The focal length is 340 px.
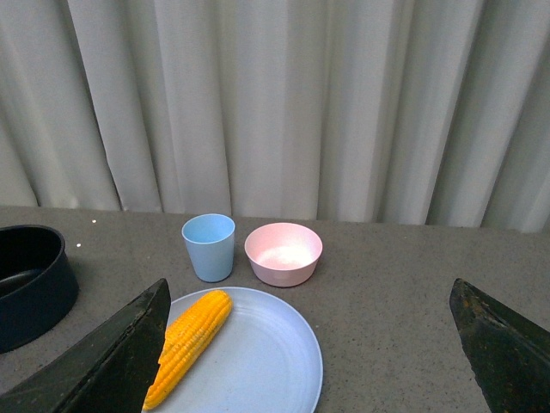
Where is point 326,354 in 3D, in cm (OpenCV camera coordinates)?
(6.1, 17.4, 41.4)

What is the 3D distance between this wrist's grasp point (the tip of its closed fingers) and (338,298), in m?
0.414

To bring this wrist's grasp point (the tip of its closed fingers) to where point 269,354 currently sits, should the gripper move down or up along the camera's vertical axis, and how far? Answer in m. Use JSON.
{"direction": "down", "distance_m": 0.149}

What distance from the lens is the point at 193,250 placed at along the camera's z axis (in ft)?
1.591

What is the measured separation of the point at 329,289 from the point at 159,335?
44.0 cm

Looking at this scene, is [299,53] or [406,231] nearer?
[299,53]

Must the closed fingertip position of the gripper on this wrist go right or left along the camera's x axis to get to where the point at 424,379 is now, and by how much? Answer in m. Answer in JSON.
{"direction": "right", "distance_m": 0.160}

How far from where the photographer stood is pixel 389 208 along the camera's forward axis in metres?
0.692

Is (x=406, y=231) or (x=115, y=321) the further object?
(x=406, y=231)

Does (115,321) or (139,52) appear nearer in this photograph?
(115,321)

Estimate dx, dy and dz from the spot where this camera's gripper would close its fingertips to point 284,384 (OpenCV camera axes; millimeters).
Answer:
(2, 168, 274)

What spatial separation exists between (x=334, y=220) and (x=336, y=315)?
0.244 m

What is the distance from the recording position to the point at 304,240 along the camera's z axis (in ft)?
1.857

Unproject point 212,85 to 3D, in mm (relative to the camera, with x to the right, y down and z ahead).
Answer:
(-102, -203, 553)

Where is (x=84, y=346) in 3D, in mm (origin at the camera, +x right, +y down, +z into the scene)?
(-40, 28, 71)

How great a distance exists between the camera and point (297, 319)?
0.423m

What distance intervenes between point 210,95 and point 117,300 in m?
0.348

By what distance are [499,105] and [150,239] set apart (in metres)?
0.628

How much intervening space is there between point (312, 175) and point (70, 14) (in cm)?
45.7

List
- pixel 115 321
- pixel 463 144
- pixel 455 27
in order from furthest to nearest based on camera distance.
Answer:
pixel 463 144
pixel 455 27
pixel 115 321

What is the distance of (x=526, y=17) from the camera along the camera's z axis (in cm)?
47.8

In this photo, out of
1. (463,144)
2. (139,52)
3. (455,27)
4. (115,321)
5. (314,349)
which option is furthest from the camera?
(463,144)

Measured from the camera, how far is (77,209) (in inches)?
27.93

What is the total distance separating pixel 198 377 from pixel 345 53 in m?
0.504

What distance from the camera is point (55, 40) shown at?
53.7 cm

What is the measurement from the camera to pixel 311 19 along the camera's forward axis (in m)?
0.505

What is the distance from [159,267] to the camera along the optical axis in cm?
55.5
